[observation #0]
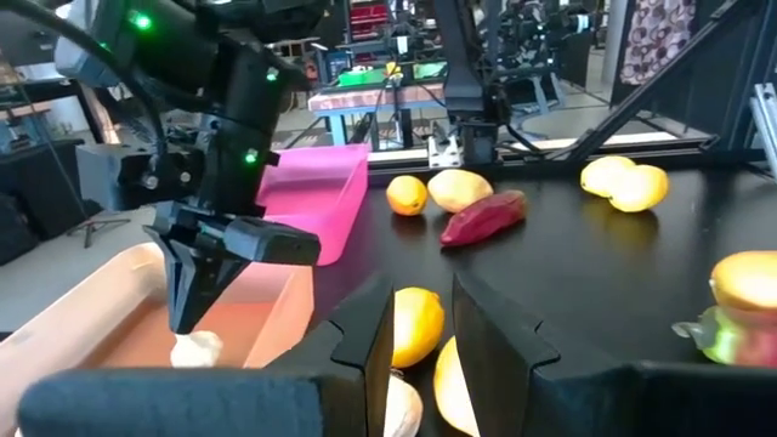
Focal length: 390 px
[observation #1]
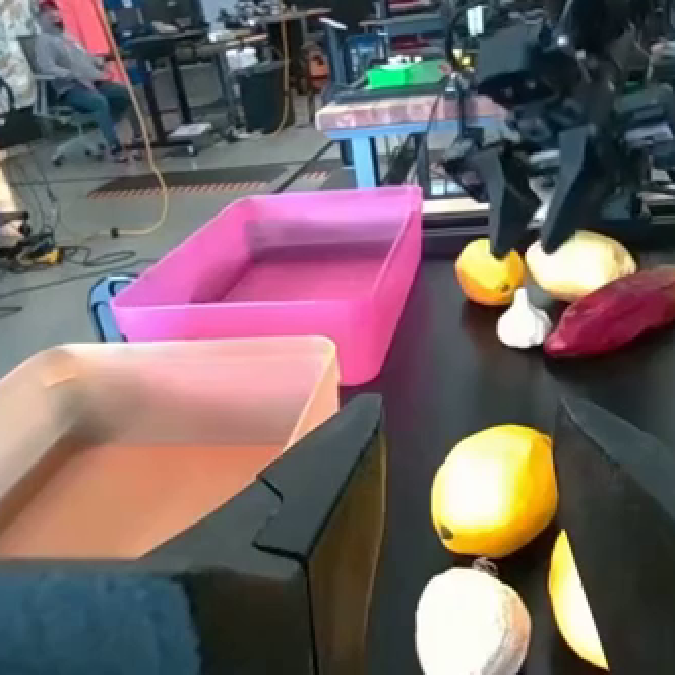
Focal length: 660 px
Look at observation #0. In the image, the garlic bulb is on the left.
